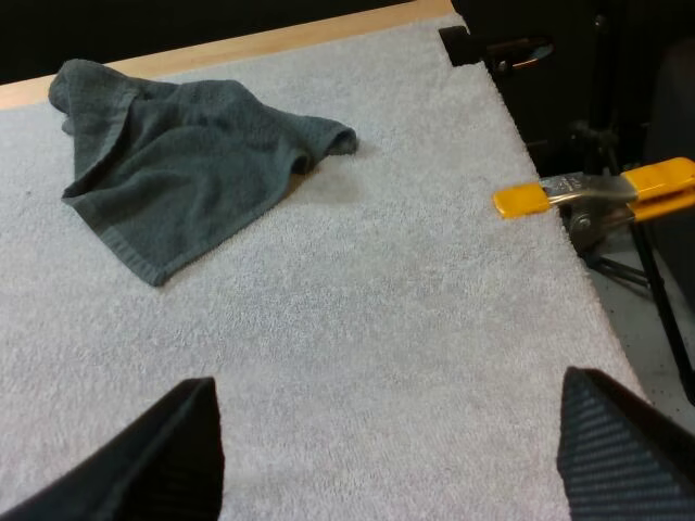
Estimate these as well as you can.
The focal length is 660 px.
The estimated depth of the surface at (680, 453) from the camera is 3.3 inches.
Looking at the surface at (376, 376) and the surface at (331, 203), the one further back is the surface at (331, 203).
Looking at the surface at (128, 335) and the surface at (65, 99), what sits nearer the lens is the surface at (128, 335).
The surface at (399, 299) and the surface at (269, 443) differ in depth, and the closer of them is the surface at (269, 443).
